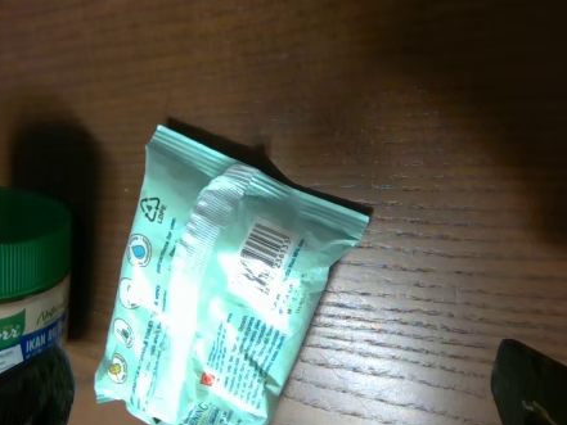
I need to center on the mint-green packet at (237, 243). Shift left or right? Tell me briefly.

The mint-green packet at (237, 243)? left.

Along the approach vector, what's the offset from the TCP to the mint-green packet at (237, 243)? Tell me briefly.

Close to 56 millimetres.

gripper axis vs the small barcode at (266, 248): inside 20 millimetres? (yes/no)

yes

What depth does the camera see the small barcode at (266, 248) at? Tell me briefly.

Maybe 140 millimetres.

